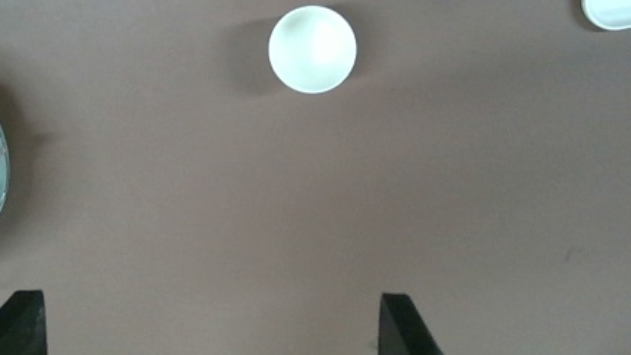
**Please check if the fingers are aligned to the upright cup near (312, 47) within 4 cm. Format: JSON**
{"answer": false}

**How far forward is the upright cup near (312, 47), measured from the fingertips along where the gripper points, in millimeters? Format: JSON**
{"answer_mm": 367}

